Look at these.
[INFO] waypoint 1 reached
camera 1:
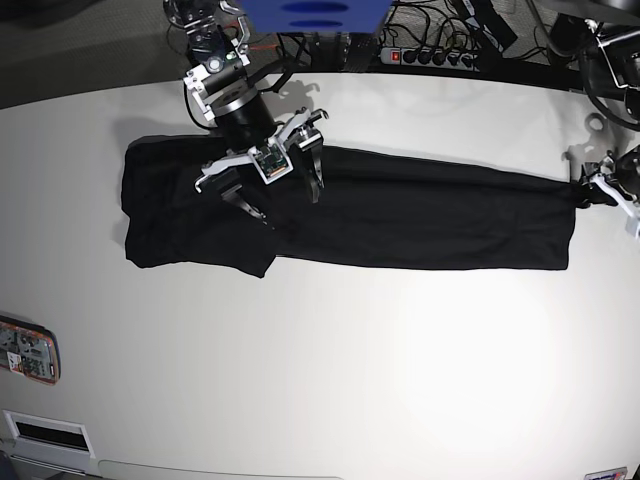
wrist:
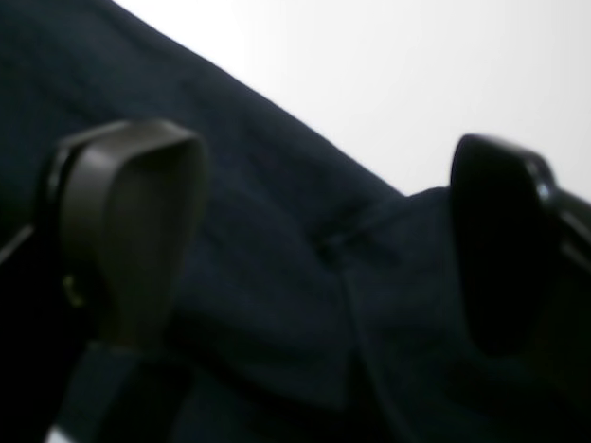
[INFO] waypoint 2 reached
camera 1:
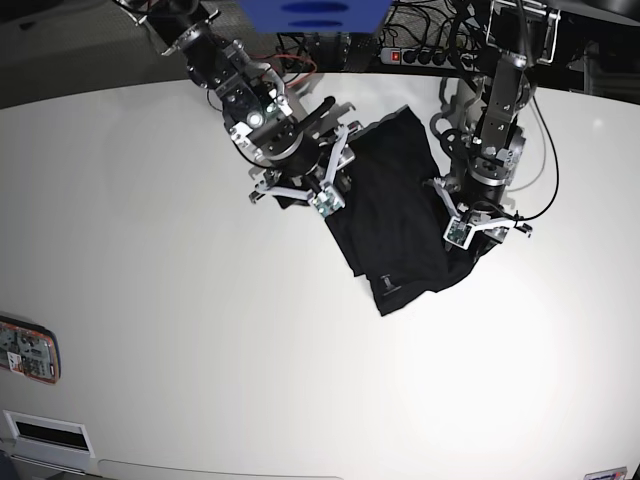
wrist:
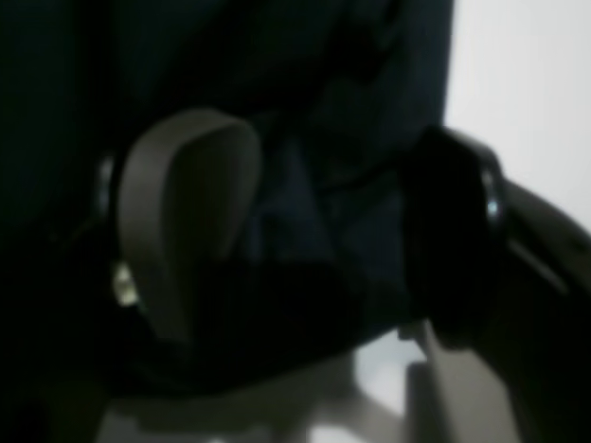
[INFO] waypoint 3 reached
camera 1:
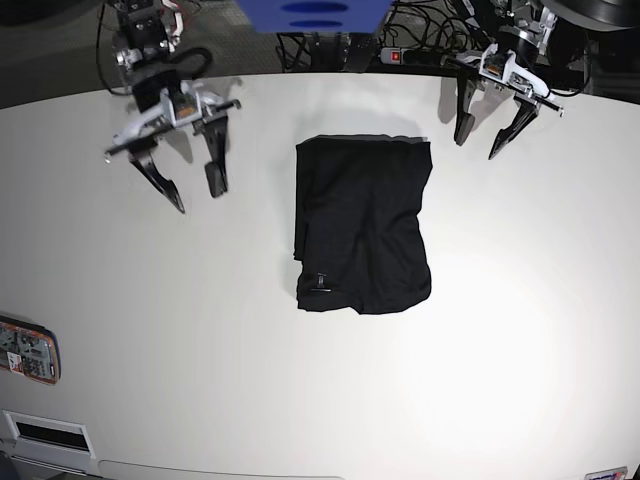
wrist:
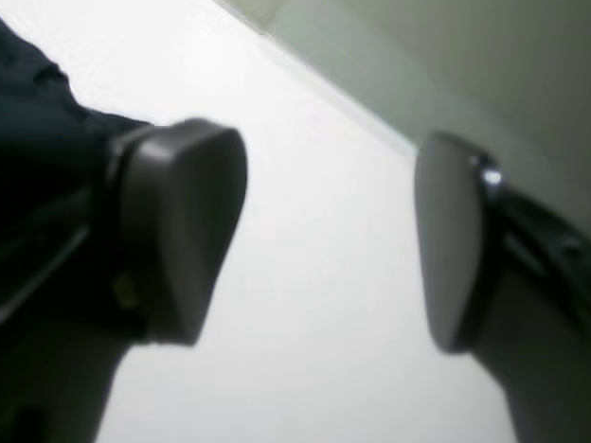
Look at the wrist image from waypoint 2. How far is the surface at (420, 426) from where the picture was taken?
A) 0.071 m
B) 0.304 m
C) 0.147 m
C
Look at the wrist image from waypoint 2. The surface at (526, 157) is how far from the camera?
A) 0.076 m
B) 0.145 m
B
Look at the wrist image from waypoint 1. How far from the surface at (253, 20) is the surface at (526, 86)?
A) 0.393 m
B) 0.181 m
B
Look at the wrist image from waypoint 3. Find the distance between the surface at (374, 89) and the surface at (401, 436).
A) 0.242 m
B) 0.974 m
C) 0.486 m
C
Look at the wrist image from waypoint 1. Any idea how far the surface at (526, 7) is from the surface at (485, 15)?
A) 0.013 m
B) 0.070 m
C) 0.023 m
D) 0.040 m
D
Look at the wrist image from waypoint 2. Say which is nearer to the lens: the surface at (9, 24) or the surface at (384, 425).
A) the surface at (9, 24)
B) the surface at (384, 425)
A
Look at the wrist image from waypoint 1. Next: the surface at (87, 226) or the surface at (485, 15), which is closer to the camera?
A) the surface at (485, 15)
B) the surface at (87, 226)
B
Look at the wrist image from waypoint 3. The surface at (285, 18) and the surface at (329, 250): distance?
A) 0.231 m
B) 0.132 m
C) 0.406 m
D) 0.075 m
C
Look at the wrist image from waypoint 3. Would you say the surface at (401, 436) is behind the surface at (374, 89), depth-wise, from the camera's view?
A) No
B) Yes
A
